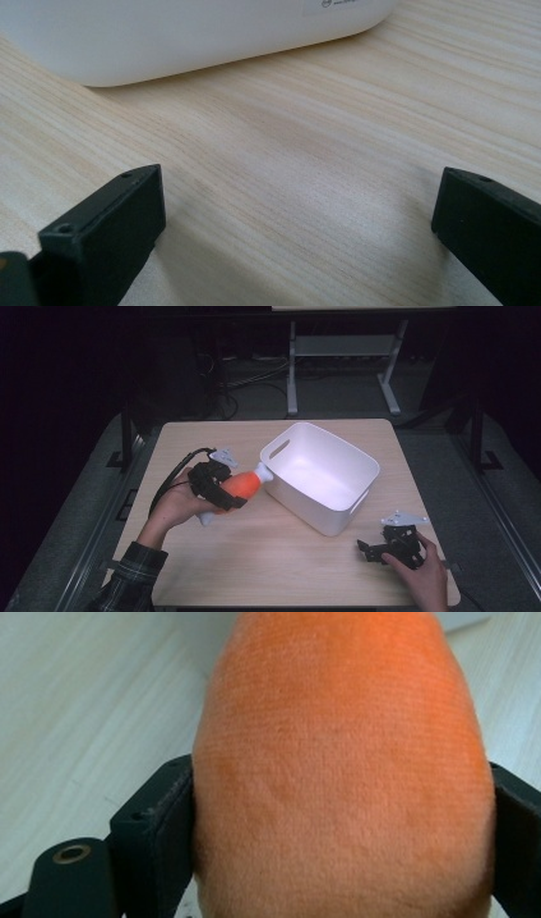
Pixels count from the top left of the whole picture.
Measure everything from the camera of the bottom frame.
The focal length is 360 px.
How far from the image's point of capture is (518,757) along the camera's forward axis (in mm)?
231

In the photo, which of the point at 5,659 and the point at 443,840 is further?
the point at 5,659

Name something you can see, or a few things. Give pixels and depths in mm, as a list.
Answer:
- toy (342,760): 63 mm

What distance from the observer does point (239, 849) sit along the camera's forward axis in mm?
68

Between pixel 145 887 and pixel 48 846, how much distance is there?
0.691ft

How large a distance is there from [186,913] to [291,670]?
0.197m

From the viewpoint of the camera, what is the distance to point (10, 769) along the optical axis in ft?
0.836

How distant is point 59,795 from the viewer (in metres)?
0.248

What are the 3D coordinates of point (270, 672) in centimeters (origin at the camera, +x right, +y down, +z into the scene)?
(0.0, -1.8, 6.9)

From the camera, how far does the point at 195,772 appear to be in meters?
0.081

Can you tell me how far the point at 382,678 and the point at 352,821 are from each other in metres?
0.027

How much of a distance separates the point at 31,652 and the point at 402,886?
0.314m

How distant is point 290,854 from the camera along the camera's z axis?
0.063 metres

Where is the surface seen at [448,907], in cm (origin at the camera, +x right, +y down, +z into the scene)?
(3.2, 2.5, 6.2)

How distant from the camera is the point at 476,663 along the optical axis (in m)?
0.250

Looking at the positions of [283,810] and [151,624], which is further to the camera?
[151,624]

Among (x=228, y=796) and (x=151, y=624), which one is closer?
(x=228, y=796)

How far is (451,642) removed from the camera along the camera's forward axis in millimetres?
256
